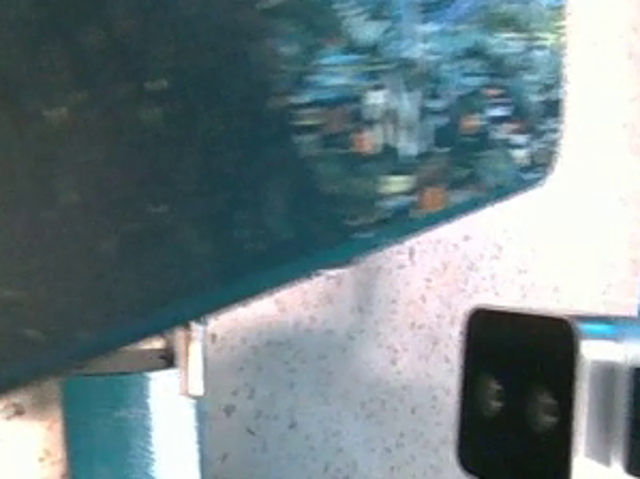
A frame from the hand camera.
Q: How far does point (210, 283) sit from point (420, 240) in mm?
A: 230 mm
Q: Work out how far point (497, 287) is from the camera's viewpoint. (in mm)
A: 378 mm
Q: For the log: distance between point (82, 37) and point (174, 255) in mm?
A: 21 mm
